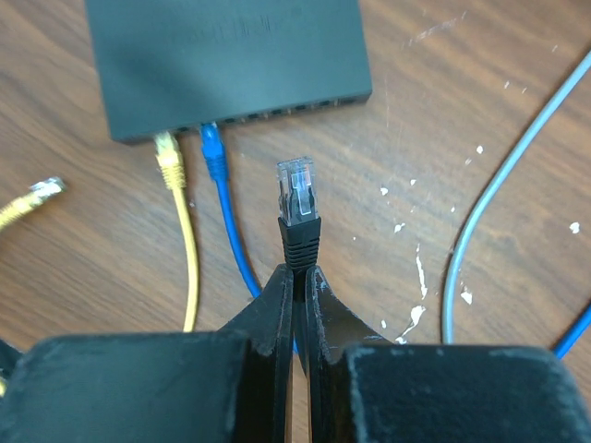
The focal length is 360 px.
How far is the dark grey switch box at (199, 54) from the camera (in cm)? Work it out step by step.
True span: about 15.6 cm
Endpoints: (98, 72), (361, 27)
Span in the image = sqrt((361 - 98)^2 + (72 - 27)^2) = 267 px
Depth = focal length * true span / span in the image = 360 * 15.6 / 267 = 21.0 cm
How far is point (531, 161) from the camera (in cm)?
23.4
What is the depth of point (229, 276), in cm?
24.4
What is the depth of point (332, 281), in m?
0.243
